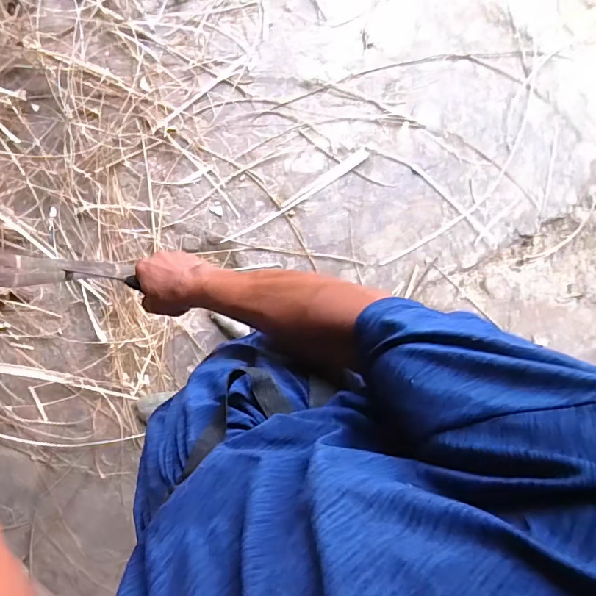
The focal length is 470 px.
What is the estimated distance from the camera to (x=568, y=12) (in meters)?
1.386

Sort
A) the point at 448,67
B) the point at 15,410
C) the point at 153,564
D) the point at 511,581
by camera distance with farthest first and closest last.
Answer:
the point at 448,67 > the point at 15,410 > the point at 153,564 > the point at 511,581

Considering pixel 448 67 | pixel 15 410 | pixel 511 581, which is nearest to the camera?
pixel 511 581

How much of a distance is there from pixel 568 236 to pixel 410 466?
4.397 feet

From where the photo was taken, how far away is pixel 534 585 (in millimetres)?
191

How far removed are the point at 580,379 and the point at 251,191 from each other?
111.8 centimetres

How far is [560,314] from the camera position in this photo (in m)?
1.462

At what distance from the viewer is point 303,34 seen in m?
1.256

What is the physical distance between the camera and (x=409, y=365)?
12.74 inches

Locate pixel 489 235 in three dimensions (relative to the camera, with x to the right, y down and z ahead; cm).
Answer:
(49.3, -16.6, 138.0)

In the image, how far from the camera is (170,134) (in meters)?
1.220

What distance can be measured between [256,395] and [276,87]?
1071 millimetres

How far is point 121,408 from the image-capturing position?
1.260 metres

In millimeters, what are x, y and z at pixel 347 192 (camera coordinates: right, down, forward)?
(120, -284, 1324)

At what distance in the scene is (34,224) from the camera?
3.832ft

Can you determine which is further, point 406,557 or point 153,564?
point 153,564

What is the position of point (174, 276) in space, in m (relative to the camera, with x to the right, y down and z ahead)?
(-0.147, -0.024, 0.527)

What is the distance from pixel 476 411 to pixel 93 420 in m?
1.220

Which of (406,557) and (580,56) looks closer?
(406,557)

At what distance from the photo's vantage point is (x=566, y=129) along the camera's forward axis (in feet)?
4.523

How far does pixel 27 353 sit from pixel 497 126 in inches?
55.81

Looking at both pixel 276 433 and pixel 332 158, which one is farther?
pixel 332 158

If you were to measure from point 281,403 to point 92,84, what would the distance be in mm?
1111
